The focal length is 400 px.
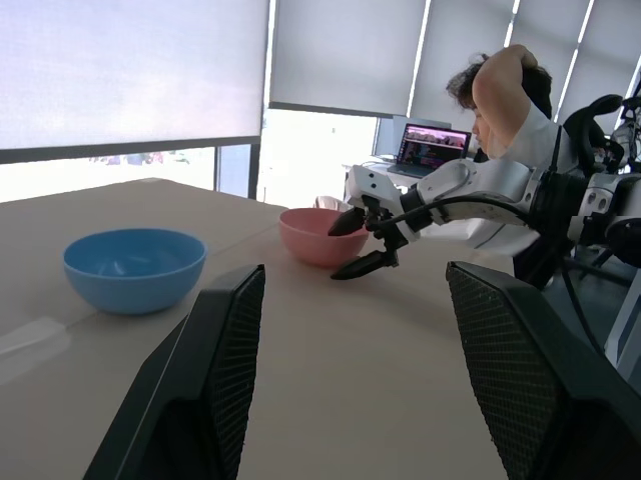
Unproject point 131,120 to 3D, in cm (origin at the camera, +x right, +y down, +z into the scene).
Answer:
(-48.0, -30.8, 98.9)

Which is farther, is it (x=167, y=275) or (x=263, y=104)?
(x=263, y=104)

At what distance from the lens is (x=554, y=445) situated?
61mm

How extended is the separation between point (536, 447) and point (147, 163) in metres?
1.247

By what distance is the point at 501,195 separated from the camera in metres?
0.394

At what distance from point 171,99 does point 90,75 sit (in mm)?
232

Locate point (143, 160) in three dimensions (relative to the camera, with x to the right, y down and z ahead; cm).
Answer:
(-51.6, -23.7, 113.8)

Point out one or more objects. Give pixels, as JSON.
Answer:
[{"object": "seated person", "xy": [512, 111]}, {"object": "open laptop", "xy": [434, 149]}]

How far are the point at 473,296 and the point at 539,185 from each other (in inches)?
13.74

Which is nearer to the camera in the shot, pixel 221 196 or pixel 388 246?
pixel 388 246

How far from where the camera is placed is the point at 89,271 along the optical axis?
1.353 ft

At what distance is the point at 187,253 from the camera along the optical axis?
0.467 metres

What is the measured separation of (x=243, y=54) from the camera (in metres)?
1.305

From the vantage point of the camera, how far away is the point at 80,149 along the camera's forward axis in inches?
35.29

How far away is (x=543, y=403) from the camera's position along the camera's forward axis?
62 mm

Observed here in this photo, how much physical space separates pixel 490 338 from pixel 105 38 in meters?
1.073

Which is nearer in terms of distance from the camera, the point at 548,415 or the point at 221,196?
the point at 548,415

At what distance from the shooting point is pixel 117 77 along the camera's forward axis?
92.9 cm
